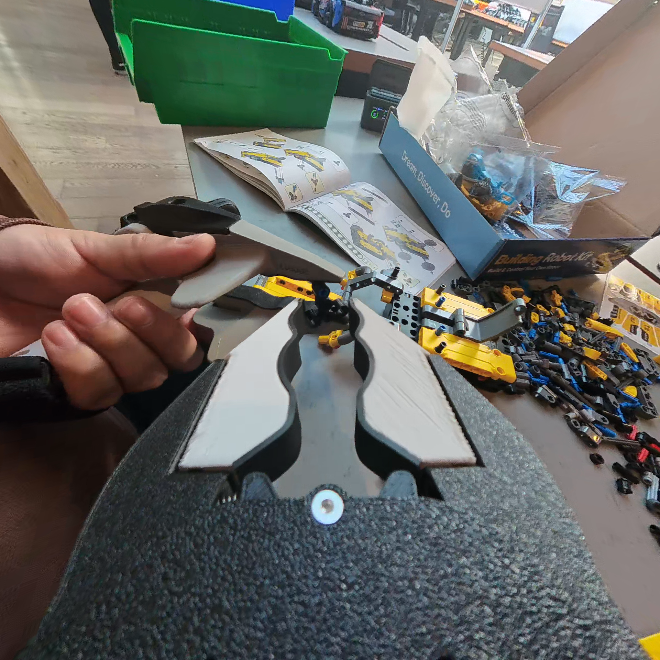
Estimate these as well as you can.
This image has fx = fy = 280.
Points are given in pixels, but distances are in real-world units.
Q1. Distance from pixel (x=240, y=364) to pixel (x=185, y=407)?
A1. 2.1 cm.

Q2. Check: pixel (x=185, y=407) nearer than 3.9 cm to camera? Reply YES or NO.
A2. NO.

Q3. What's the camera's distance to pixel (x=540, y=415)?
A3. 22.7 cm.

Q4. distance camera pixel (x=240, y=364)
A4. 9.2 cm.

